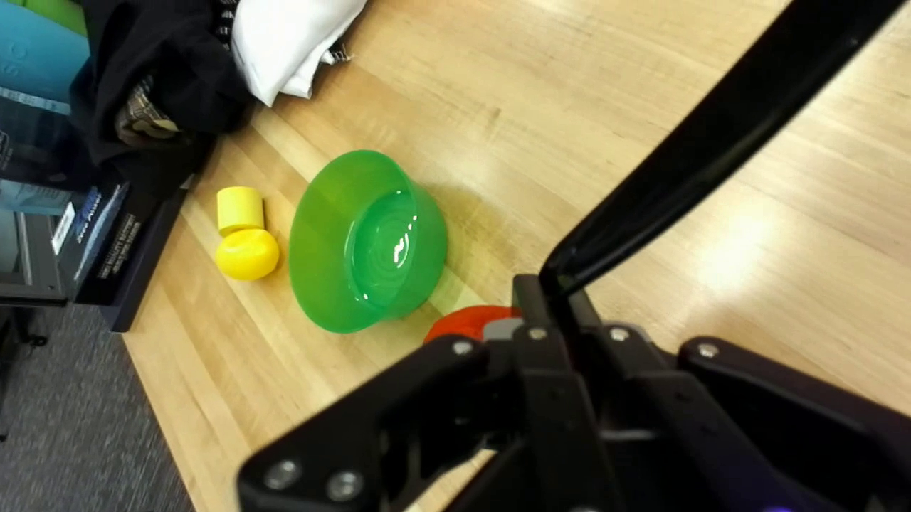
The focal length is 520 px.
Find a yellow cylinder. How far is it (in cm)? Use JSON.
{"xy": [240, 208], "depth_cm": 45.1}
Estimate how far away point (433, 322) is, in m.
0.35
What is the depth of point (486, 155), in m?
0.34
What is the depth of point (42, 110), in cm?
58.0
